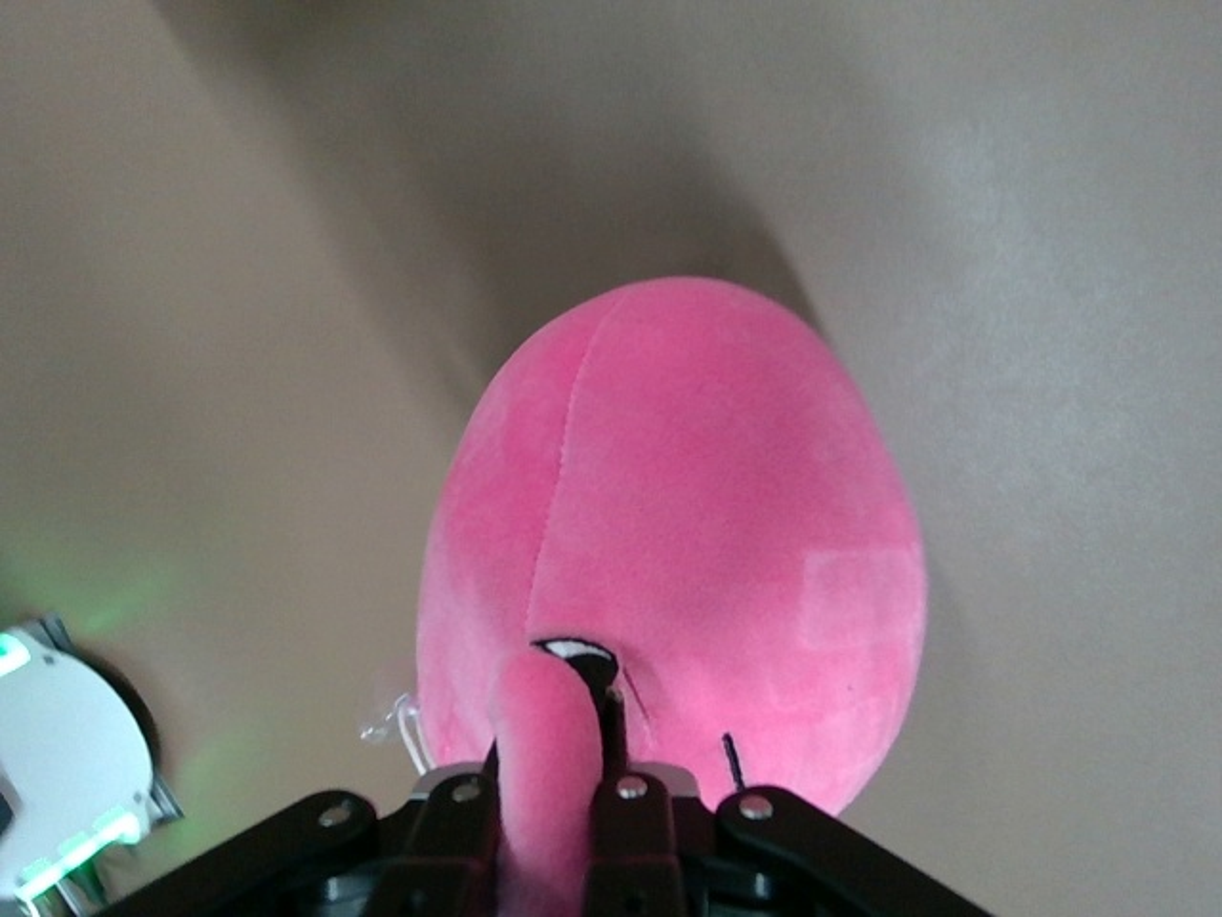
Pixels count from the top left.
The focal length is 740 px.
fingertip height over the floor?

I'd estimate 8.1 inches.

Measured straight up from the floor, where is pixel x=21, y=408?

Its height is 0.0 inches.

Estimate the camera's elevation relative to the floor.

The camera is at 13.1 inches.

